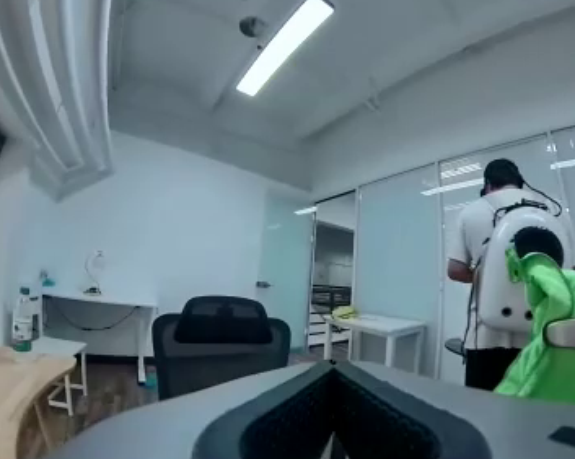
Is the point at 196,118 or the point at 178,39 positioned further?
the point at 196,118

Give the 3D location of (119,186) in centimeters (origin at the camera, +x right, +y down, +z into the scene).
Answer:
(-185.3, -48.2, 251.1)

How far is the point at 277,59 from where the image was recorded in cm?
192.1

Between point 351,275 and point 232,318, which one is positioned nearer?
point 232,318

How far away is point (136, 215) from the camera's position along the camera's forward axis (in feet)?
8.40

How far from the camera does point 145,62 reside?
8.154 ft

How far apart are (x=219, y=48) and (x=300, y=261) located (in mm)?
2893

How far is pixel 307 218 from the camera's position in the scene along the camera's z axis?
3.80 m

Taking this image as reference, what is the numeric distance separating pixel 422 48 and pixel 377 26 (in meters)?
0.55

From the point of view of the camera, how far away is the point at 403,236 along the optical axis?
2.40 metres

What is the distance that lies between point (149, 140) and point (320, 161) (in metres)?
2.43

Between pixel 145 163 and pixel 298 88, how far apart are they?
206.9 centimetres

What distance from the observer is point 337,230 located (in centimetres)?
365.9

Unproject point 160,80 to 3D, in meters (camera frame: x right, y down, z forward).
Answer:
(-1.660, -1.883, 2.790)

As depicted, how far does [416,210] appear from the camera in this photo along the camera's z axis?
2320 millimetres

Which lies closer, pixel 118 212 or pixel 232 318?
pixel 232 318

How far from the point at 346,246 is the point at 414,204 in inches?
52.93

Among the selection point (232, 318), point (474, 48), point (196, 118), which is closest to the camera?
point (232, 318)

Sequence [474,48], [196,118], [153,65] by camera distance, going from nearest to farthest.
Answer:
[474,48], [153,65], [196,118]

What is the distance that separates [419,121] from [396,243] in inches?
56.63

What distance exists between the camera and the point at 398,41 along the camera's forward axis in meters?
2.05

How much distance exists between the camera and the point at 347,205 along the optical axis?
135.32 inches

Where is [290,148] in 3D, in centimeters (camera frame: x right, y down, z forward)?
(3.3, -130.0, 388.7)
